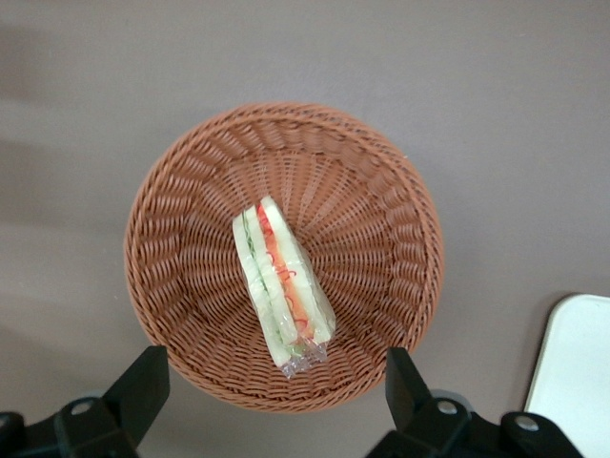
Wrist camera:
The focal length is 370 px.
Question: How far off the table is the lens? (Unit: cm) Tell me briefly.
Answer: The lens's height over the table is 38.4 cm.

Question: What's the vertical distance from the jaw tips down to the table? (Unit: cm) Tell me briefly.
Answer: The fingertips are 23.1 cm off the table.

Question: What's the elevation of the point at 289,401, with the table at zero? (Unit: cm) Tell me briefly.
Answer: Measured up from the table, the point at 289,401 is at 5.6 cm.

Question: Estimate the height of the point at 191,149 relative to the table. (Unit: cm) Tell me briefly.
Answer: The point at 191,149 is 5.5 cm above the table.

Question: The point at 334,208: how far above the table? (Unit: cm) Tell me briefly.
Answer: Relative to the table, the height of the point at 334,208 is 1.6 cm.

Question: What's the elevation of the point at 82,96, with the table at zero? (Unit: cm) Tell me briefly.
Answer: Relative to the table, the height of the point at 82,96 is 0.0 cm.

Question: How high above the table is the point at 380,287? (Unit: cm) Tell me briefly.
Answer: The point at 380,287 is 1.7 cm above the table.

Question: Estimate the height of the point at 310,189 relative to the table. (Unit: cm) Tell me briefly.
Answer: The point at 310,189 is 1.7 cm above the table.

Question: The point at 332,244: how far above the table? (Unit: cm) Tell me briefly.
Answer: Relative to the table, the height of the point at 332,244 is 1.9 cm.

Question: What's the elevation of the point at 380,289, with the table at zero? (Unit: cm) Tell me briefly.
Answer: Relative to the table, the height of the point at 380,289 is 1.7 cm.

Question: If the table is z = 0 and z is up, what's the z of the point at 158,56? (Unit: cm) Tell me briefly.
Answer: The point at 158,56 is 0.0 cm above the table.

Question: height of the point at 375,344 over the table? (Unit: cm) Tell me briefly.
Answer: Relative to the table, the height of the point at 375,344 is 3.8 cm.

